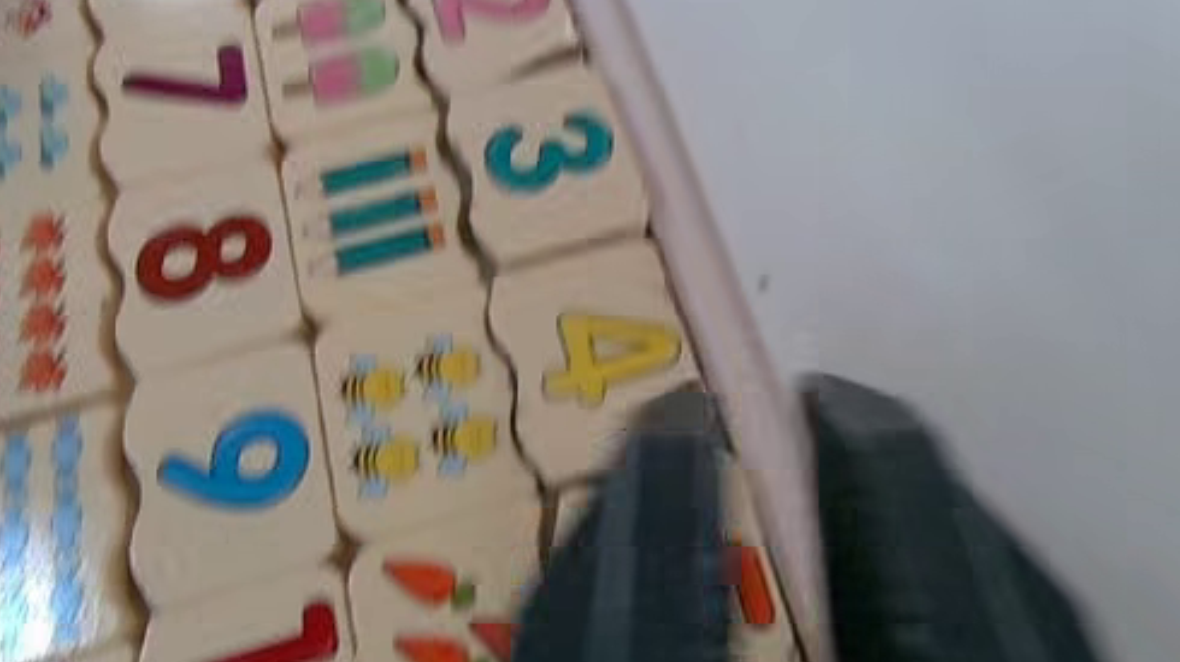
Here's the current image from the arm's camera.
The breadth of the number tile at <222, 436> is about 0.03 m.
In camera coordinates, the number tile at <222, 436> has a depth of 0.13 m.
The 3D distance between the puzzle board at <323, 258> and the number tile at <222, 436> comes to 0.03 m.
